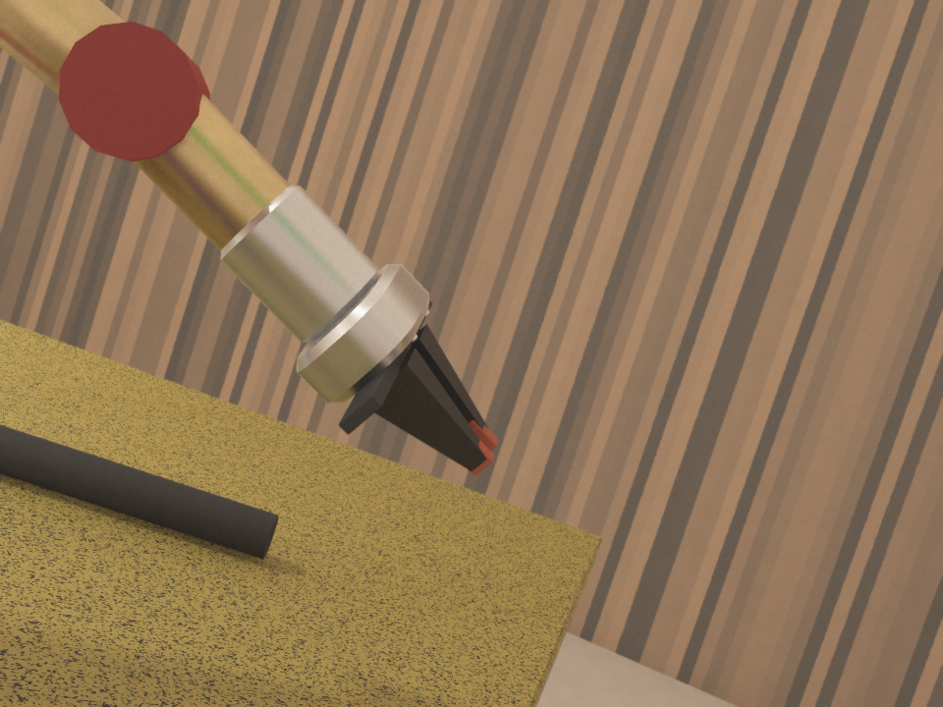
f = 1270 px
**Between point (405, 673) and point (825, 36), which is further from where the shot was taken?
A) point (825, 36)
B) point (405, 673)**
A) point (825, 36)

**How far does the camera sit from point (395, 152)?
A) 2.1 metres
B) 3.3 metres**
B) 3.3 metres

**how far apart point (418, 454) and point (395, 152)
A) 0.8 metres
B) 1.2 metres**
A) 0.8 metres

